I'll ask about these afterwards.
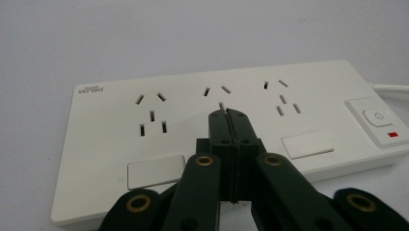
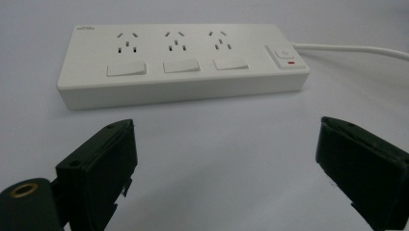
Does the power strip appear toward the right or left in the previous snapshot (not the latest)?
Right.
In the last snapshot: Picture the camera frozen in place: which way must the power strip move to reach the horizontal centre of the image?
Right.
